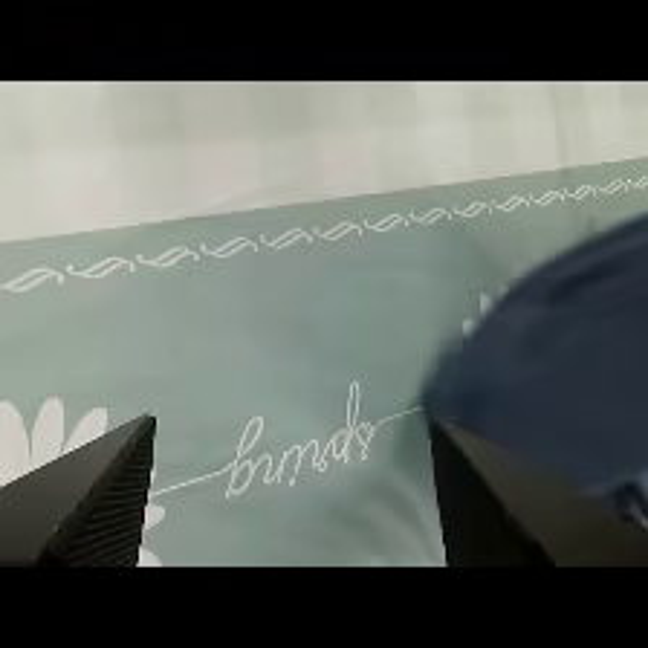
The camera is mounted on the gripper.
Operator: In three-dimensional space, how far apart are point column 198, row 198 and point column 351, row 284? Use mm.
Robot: 103 mm.
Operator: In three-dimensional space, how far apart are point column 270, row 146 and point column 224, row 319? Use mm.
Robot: 103 mm.
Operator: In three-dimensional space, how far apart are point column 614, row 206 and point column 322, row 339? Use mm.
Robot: 272 mm.
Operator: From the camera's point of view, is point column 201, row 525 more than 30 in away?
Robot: No.
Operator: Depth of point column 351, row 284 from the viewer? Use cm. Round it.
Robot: 41 cm.
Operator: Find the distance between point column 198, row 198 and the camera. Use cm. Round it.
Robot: 37 cm.
